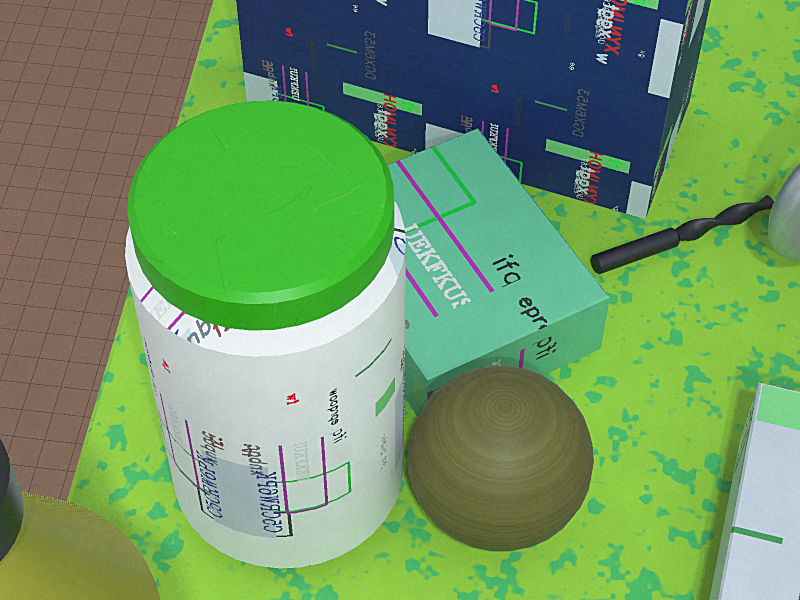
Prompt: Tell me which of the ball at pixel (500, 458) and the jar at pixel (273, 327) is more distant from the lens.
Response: I think the ball.

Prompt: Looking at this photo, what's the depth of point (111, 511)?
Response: I'd estimate 51.5 cm.

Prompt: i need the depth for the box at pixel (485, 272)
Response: It's 53.4 cm away.

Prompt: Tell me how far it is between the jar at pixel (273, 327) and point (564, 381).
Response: I get 17.0 cm.

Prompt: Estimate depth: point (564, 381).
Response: About 54.5 cm.

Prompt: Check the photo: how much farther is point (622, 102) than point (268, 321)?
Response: 14.8 cm more distance.

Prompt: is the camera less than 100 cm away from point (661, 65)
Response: Yep

